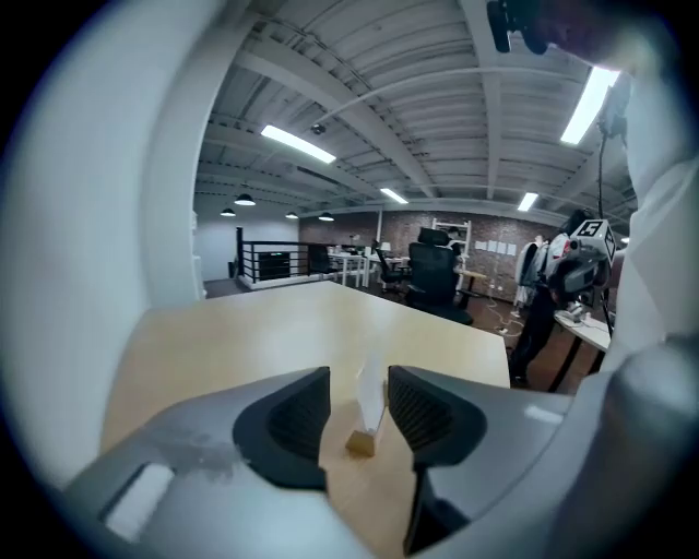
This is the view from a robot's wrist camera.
The point at (x=238, y=300) or the point at (x=416, y=249): which one is farther away from the camera? -> The point at (x=416, y=249), it's more distant.
Which is nearer to the camera, would you say: the point at (x=434, y=166) or the point at (x=276, y=354)? -> The point at (x=276, y=354).
The point at (x=322, y=146) or the point at (x=384, y=356): which one is farther away from the camera? -> I think the point at (x=322, y=146).
If you stretched a string from the point at (x=434, y=166) straight to the point at (x=477, y=175), how long would it be? -> That's roughly 3.1 feet.
How much distance separates the camera from the point at (x=477, y=175)? -> The camera is 8.3 feet from the point at (x=477, y=175).
